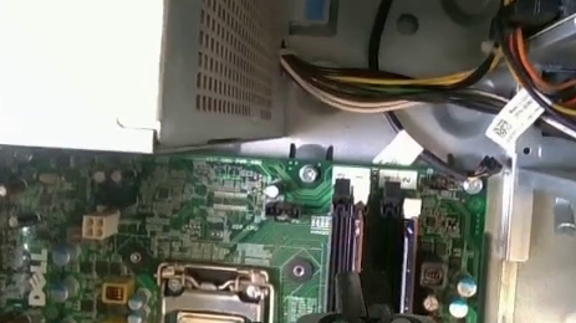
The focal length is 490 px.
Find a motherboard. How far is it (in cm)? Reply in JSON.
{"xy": [87, 267], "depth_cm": 22.5}
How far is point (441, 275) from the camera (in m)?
0.21
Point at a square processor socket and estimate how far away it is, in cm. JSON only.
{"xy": [209, 298], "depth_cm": 21.8}
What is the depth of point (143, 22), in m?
0.08
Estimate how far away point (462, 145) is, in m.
0.23
